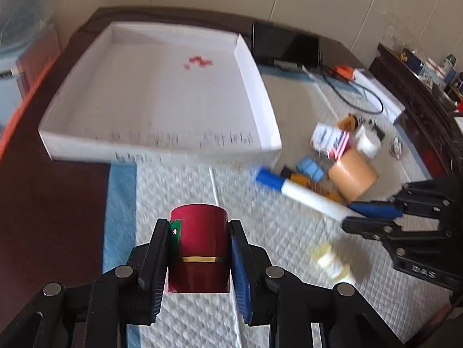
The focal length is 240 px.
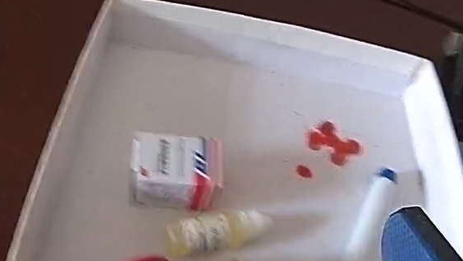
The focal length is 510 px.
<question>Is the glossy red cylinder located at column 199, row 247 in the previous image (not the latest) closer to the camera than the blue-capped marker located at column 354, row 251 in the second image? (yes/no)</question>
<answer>Yes</answer>
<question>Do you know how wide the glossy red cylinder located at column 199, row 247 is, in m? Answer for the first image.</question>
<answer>0.025 m</answer>
